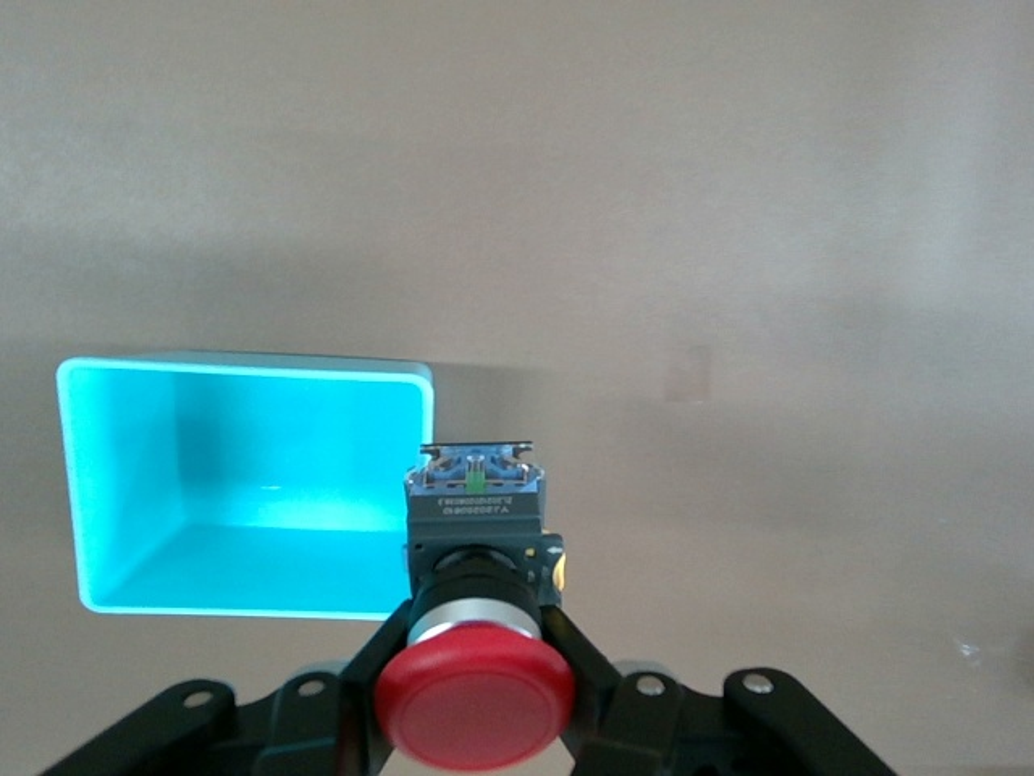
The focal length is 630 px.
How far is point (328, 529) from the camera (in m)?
0.332
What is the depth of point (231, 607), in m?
0.267
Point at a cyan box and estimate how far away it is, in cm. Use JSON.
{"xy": [235, 477], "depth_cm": 32.4}
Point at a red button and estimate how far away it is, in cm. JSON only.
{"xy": [479, 695], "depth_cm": 11.2}
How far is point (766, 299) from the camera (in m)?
0.318
